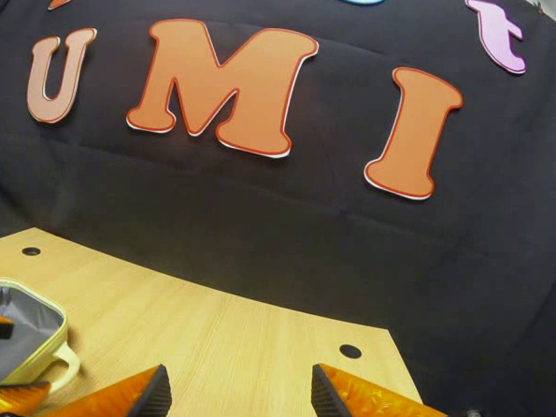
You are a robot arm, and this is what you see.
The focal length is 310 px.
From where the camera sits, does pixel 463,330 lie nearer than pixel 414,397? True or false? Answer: false
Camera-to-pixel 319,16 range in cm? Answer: 49 centimeters
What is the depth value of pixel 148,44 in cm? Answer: 53 centimeters
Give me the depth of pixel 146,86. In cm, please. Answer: 56 centimeters
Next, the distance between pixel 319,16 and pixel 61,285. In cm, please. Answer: 84 centimeters
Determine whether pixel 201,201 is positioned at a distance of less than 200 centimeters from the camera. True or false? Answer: true
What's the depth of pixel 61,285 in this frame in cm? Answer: 50 centimeters
